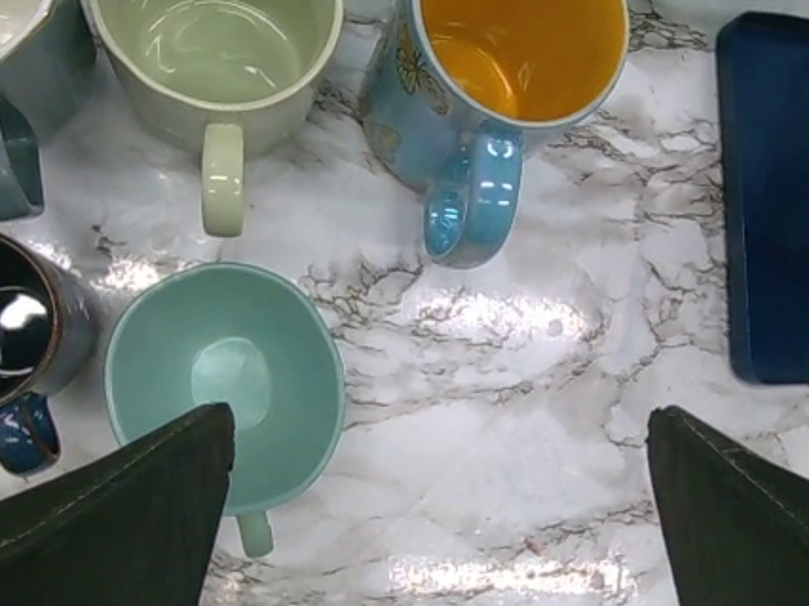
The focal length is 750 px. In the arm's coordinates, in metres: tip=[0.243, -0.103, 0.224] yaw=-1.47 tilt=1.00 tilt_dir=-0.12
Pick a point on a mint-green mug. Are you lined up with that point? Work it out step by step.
Mint-green mug: pixel (230, 335)
Going straight down, the gripper lands at: (334, 411)
Error right in the image ≈ -0.039 m
Error up in the image ≈ 0.033 m
Image right, in the arm's axes = (cos(yaw), sin(yaw)) = (cos(-1.47), sin(-1.47)) = (0.101, -0.995)
Image up, in the arm's axes = (-sin(yaw), cos(yaw)) = (0.995, 0.101)
Move = error right · image right + error up · image up = -0.039 · (0.101, -0.995) + 0.033 · (0.995, 0.101) = (0.029, 0.042) m
Goal = tip + move = (0.243, -0.103) + (0.029, 0.042) = (0.272, -0.061) m
Distance to move = √(0.029² + 0.042²) = 0.051 m
Lined up (within 0.02 m)? 0.051 ≥ 0.02, so no
